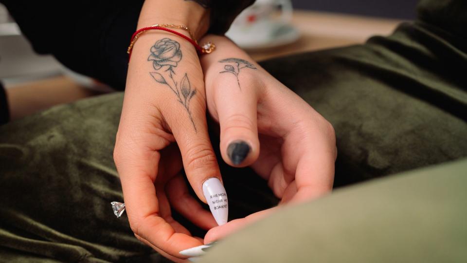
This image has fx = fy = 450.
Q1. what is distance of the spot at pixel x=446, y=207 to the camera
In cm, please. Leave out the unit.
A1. 17.4

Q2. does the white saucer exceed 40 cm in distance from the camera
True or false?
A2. true

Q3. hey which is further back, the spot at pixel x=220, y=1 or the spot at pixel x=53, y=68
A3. spot at pixel x=53, y=68

